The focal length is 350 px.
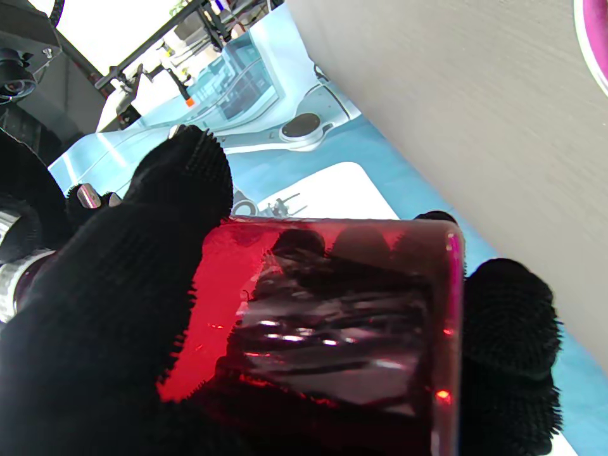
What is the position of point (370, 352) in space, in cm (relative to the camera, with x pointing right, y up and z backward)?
(1.5, -2.8, -7.7)

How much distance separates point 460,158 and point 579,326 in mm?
224

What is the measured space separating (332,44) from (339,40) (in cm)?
5.5

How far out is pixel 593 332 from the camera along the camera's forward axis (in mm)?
374

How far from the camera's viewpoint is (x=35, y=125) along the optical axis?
3.780 meters

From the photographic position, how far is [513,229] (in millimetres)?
413

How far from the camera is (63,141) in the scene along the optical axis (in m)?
4.041

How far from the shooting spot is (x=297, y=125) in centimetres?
83.6

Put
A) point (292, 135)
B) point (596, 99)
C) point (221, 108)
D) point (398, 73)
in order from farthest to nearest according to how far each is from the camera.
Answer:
point (221, 108) → point (292, 135) → point (398, 73) → point (596, 99)

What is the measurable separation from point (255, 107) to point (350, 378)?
0.910 m

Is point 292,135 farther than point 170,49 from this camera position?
No

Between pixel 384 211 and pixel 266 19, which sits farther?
pixel 266 19

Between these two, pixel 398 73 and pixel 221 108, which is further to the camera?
pixel 221 108

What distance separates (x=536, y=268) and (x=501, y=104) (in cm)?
20.7

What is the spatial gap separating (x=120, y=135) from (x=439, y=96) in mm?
899

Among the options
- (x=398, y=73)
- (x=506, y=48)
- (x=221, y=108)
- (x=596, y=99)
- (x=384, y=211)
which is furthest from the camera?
(x=221, y=108)

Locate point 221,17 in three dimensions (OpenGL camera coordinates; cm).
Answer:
(-47.1, 119.5, -197.4)

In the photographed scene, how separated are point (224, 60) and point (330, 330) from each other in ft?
3.347

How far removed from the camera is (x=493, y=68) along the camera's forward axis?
0.292 metres

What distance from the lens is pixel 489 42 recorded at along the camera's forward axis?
0.279 m

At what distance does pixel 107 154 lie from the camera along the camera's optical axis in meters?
0.944

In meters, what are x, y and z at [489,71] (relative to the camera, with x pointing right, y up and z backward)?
(0.149, 0.125, -0.298)

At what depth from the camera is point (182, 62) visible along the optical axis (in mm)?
2042
